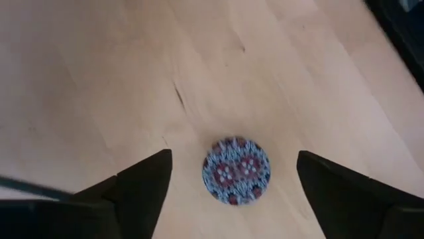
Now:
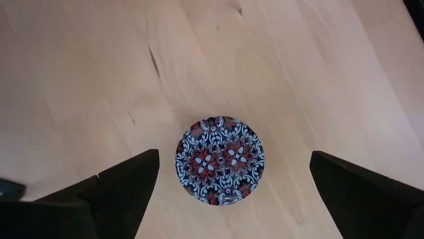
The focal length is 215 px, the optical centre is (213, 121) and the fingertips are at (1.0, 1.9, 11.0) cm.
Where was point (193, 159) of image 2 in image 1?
[216, 171]
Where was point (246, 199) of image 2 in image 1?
[258, 200]
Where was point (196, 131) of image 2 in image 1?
[216, 150]
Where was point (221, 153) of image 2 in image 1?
[236, 165]
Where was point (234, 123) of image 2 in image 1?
[245, 142]
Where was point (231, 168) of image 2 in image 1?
[245, 177]
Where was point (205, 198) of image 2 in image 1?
[227, 200]
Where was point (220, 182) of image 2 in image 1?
[237, 188]
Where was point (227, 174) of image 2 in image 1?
[242, 181]
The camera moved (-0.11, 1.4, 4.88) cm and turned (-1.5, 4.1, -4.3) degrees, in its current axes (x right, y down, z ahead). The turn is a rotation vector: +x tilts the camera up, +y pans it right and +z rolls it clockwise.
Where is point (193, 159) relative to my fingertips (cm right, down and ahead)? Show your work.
Same point in image 1: (216, 171)
Lens distortion: small
Corrected for the turn = (216, 171) rotated by (1.5, -4.1, 4.3) degrees = (197, 165)
Parallax in y = 165 - 159 = 6 px, too small to triangulate
Depth ≈ 14.6 cm
Right of the camera = (x - centre x) * depth / focal length = (193 - 213) * 14.6 / 215 = -1.4 cm
Down from the camera = (y - centre y) * depth / focal length = (159 - 121) * 14.6 / 215 = 2.6 cm
From the fingertips = (right, down, depth) - fingertips = (-1.4, 2.6, 14.6) - (1.0, 1.9, 11.0) = (-2.4, 0.7, 3.6) cm
If I closed now, would that point be between the fingertips? no
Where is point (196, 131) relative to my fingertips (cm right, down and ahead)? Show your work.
Same point in image 1: (216, 150)
Lens distortion: small
Corrected for the turn = (216, 150) rotated by (1.5, -4.1, 4.3) degrees = (199, 144)
Parallax in y = 144 - 131 = 13 px
Pixels from centre = 144 - 121 = 23 px
Depth = (focal length * move down - pixels from centre * move ahead) / parallax = (215 * 1.4 - 23 * 4.88) / 13 = (301 - 112.24) / 13 = 188.76 / 13 = 14.5 cm
Right of the camera = (x - centre x) * depth / focal length = (196 - 213) * 14.5 / 215 = -1.1 cm
Down from the camera = (y - centre y) * depth / focal length = (131 - 121) * 14.5 / 215 = 0.7 cm
From the fingertips = (right, down, depth) - fingertips = (-1.1, 0.7, 14.5) - (1.0, 1.9, 11.0) = (-2.1, -1.2, 3.5) cm
If I closed now, would that point be between the fingertips? no
